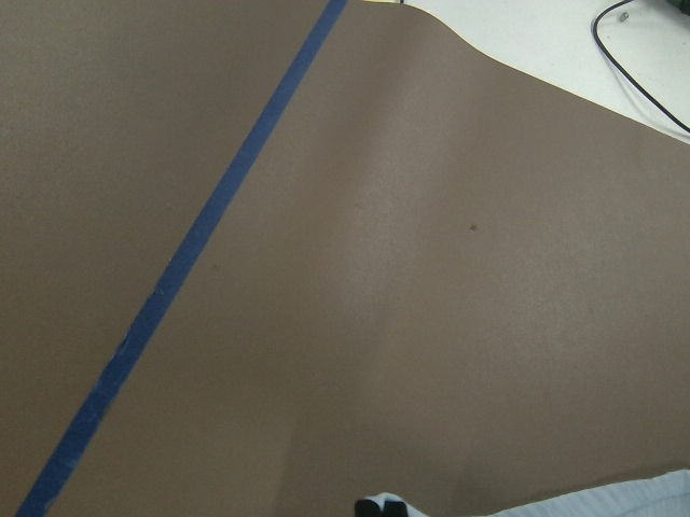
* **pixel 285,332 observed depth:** 0.22 meters
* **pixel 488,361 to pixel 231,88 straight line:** 0.19 meters
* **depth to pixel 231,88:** 0.27 meters
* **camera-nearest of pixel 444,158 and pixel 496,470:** pixel 496,470
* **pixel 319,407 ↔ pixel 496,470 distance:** 0.08 meters
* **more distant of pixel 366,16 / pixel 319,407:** pixel 366,16
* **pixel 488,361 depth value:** 0.23 meters
